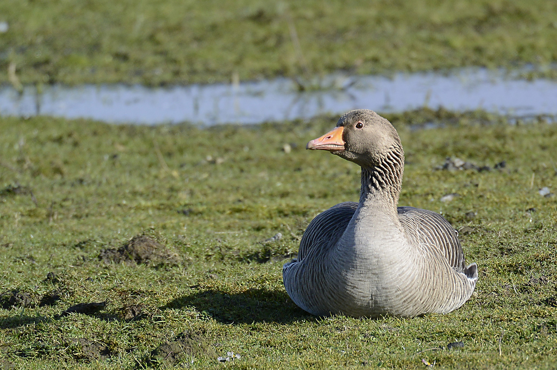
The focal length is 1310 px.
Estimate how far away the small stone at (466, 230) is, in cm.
1809.4
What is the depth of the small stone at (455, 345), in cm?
1091.4
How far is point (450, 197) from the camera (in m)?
21.562
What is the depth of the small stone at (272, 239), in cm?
1910.9
